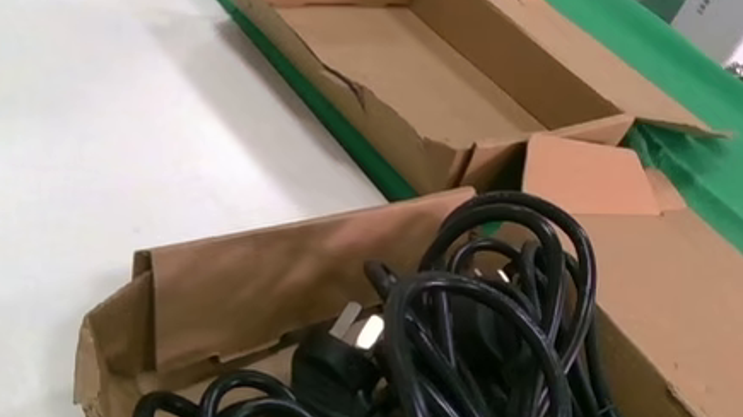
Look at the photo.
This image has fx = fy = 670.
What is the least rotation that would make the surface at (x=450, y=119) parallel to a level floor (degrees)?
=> 1
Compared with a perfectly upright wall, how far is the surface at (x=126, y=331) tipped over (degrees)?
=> 9
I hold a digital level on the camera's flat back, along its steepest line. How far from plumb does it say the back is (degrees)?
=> 39
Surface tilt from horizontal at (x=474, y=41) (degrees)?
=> 81
